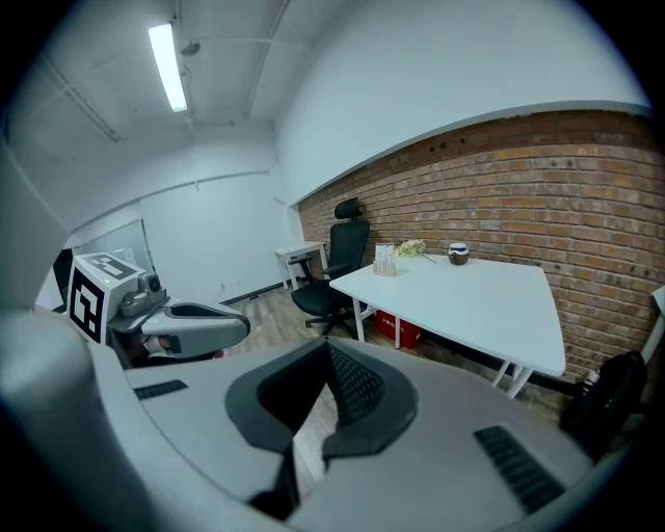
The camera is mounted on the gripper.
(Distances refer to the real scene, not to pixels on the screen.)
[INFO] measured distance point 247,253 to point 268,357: 108.1 inches
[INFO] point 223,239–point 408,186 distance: 102.3 inches
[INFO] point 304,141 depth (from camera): 63.0 inches
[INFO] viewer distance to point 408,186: 36.8 inches
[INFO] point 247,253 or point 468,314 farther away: point 247,253
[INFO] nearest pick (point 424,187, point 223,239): point 424,187
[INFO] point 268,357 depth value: 2.7 inches
